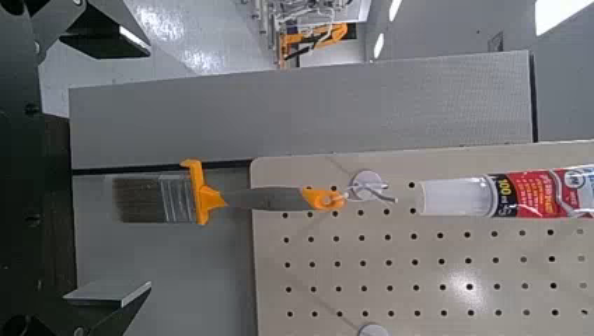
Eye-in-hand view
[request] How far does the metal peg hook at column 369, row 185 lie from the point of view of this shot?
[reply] 33.1 cm.
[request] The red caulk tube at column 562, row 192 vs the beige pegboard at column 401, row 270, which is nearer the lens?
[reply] The red caulk tube.
